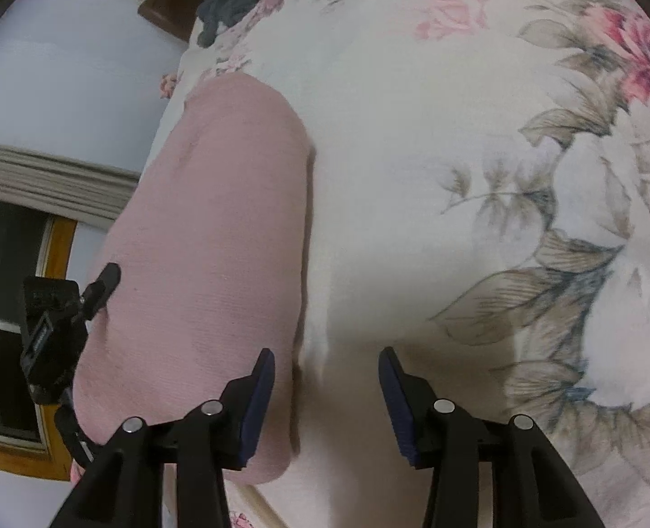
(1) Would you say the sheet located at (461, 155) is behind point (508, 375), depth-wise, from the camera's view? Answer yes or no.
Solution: Yes.
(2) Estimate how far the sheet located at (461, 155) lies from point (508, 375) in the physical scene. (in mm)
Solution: 101 mm.
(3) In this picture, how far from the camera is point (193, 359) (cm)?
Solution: 14.6 cm.
